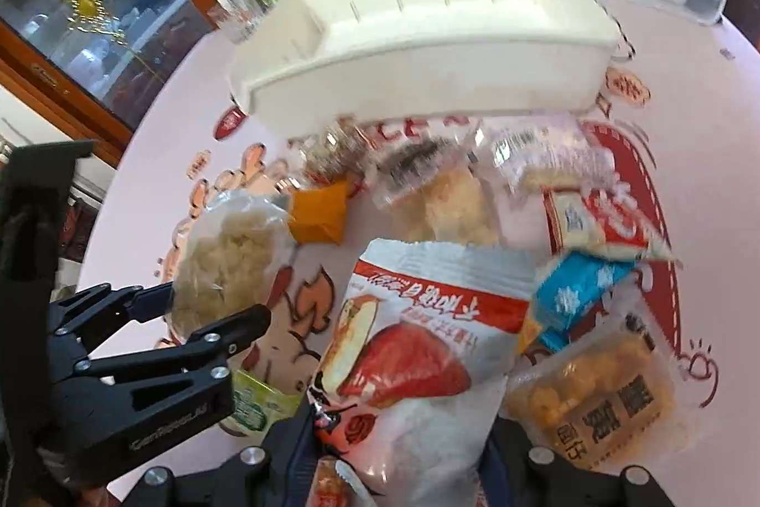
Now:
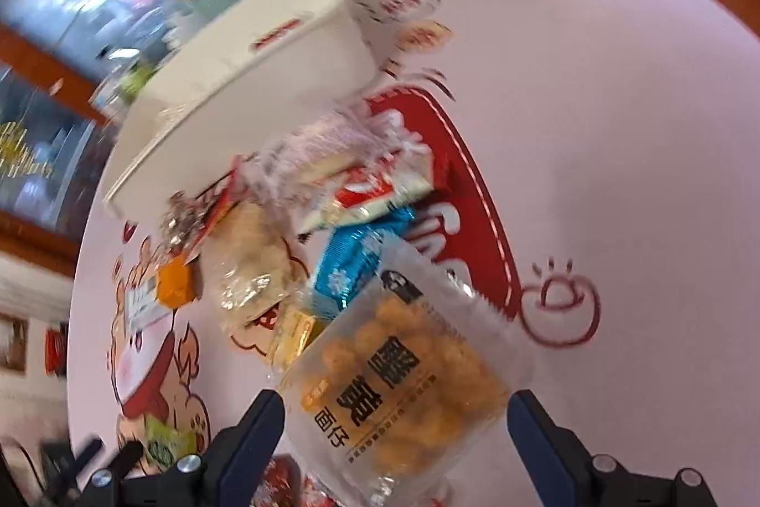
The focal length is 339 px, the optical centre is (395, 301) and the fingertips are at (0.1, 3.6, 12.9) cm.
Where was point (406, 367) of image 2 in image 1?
[644, 402]
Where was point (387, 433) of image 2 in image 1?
[616, 453]
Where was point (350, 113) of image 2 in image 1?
[587, 138]
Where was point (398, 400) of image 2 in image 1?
[631, 427]
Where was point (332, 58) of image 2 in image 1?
[581, 76]
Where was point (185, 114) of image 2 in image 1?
[402, 43]
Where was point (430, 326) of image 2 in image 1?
[659, 374]
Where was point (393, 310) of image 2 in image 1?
[639, 353]
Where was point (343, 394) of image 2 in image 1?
[589, 413]
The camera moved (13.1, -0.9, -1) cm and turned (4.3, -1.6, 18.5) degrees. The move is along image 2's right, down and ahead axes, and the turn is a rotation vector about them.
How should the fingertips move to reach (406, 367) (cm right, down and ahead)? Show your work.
Same point in image 1: (644, 402)
Lens distortion: too large to triangulate
Depth by eye ≈ 13.1 cm
Right of the camera = (x - centre x) · depth / focal length = (406 - 395) · 13.1 / 339 = 0.4 cm
Down from the camera = (y - centre y) · depth / focal length = (367 - 301) · 13.1 / 339 = 2.6 cm
Offset = (right, down, depth) - fingertips = (0.4, 2.6, 13.1) - (0.1, 3.6, 12.9) = (0.3, -1.0, 0.2) cm
Between the fingers? yes
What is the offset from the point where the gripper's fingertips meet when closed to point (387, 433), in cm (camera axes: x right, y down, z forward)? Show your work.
Same point in image 1: (616, 453)
Lens distortion: too large to triangulate
Depth by eye ≈ 12.8 cm
Right of the camera ≈ -0.3 cm
Down from the camera ≈ 5.2 cm
Offset = (right, down, depth) - fingertips = (-0.3, 5.2, 12.8) - (0.1, 3.6, 12.9) = (-0.4, 1.6, -0.1) cm
Between the fingers? maybe
